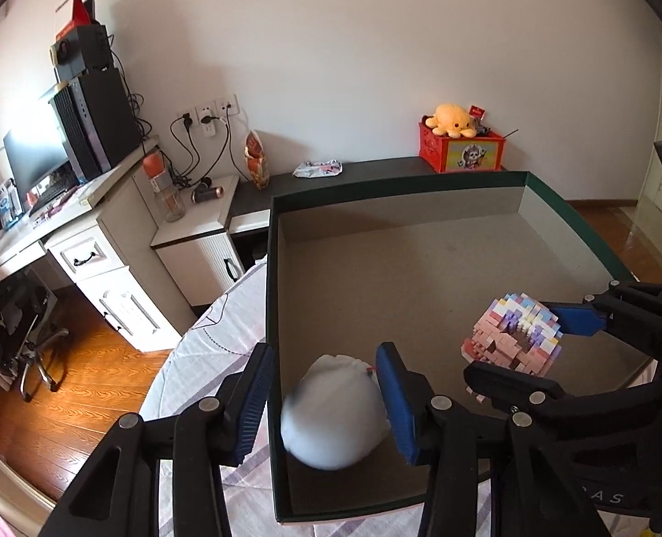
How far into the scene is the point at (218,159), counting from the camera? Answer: 103.4 centimetres
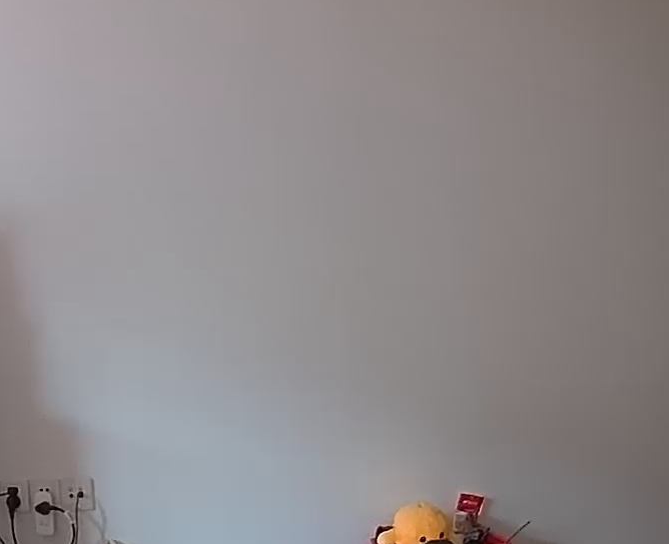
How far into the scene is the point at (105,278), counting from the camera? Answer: 150.3 centimetres
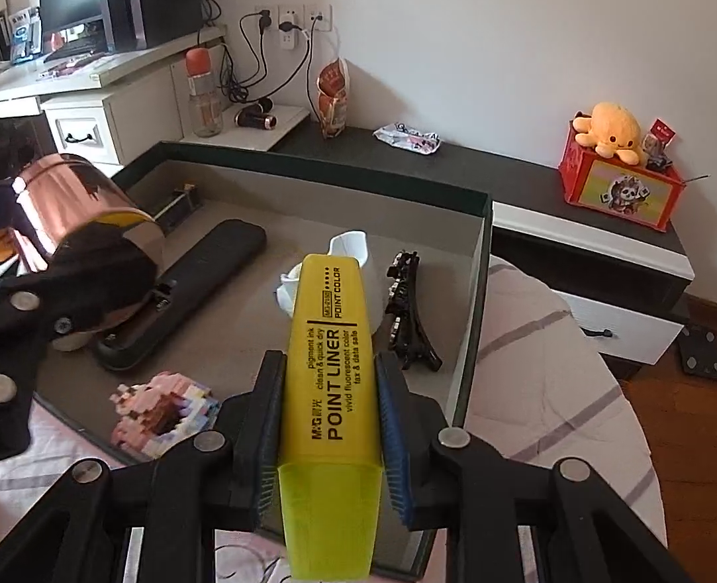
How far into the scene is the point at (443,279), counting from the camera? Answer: 28.1 centimetres
